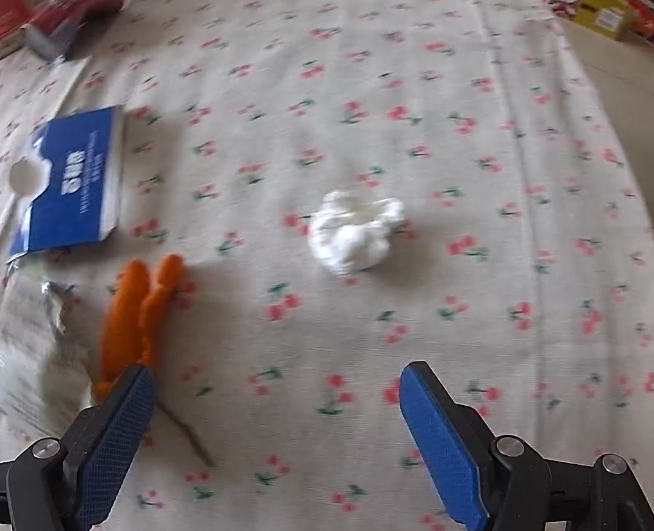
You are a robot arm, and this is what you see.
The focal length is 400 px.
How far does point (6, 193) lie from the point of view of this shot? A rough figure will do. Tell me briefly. 0.19 m, roughly.
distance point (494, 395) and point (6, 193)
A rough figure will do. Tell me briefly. Around 0.30 m, point to point.
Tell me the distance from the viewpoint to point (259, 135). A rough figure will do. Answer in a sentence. That's 0.21 m.
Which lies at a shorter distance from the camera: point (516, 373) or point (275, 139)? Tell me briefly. Point (516, 373), by the look of it.
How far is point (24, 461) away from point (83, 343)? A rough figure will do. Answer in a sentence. My estimate is 0.12 m.
